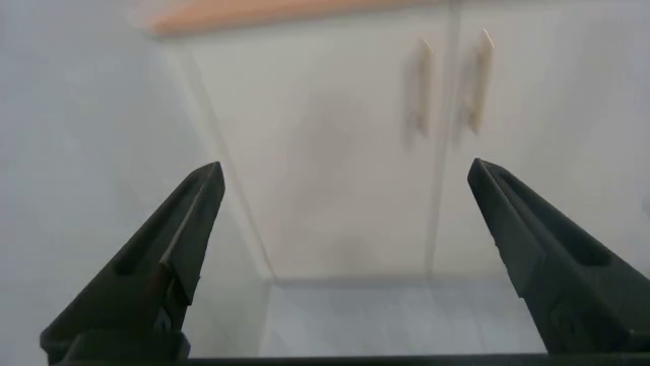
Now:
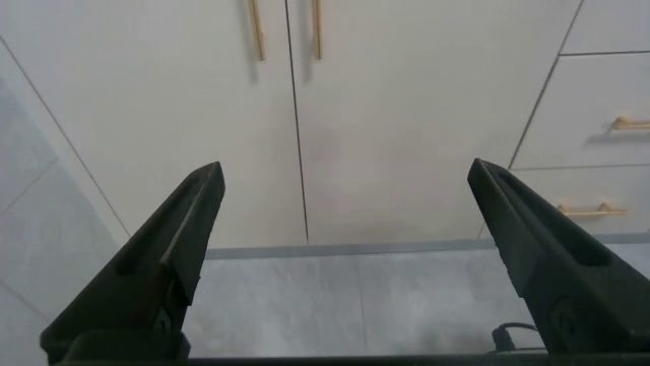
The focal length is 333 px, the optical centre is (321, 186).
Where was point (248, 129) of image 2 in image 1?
[395, 183]
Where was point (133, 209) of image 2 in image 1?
[280, 247]
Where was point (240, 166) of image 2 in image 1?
[381, 212]
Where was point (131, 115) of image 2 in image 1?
[299, 175]
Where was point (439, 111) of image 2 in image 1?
[576, 163]
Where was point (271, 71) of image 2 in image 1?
[427, 138]
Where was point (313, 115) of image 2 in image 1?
[456, 170]
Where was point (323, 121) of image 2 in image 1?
[464, 175]
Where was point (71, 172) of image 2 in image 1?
[238, 219]
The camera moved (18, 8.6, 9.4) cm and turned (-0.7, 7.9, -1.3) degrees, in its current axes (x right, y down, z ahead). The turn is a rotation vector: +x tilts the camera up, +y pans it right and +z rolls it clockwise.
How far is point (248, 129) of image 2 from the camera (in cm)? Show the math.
In image 1: (395, 183)
Lens distortion: small
Without the rotation = (395, 183) rotated by (0.7, -7.9, 1.3) degrees = (348, 180)
Disparity in x = 348 − 248 = 100 px
Pixels from centre = 348 − 321 = 27 px
Depth = (focal length × move right − pixels from centre × move ahead) ÷ disparity = (333 × 18 − 27 × 9.4) ÷ 100 = (5994 − 253.8) ÷ 100 = 5740.2 ÷ 100 = 57.4 cm
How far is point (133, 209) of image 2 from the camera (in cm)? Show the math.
In image 1: (280, 247)
Lens distortion: small
Without the rotation = (280, 247) rotated by (0.7, -7.9, 1.3) degrees = (231, 243)
Disparity in x = 231 − 133 = 98 px
Pixels from centre = 231 − 321 = -90 px
Depth = (focal length × move right − pixels from centre × move ahead) ÷ disparity = (333 × 18 − (-90) × 9.4) ÷ 98 = (5994 − (-846)) ÷ 98 = 6840 ÷ 98 = 69.8 cm
